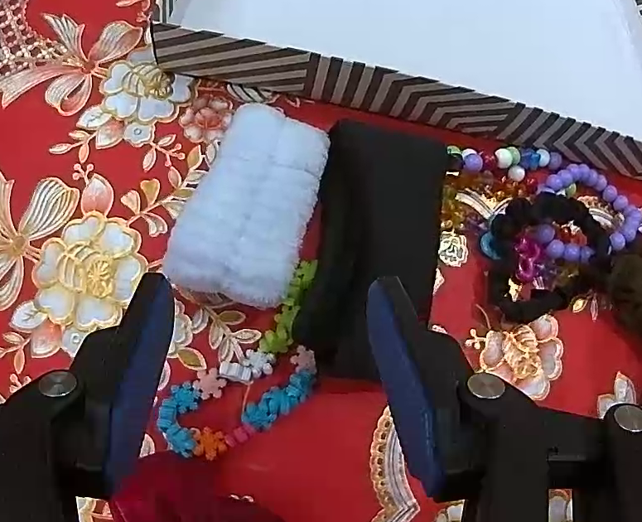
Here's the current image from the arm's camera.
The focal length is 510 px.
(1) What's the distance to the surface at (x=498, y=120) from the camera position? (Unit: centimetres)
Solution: 23.9 centimetres
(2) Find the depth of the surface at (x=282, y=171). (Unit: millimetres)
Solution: 198 millimetres
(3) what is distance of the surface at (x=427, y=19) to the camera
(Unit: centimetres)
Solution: 28.2 centimetres
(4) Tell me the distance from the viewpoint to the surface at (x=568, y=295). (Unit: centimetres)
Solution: 22.7 centimetres
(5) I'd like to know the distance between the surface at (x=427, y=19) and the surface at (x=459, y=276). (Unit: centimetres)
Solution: 16.0 centimetres
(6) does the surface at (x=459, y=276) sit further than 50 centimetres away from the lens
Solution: No
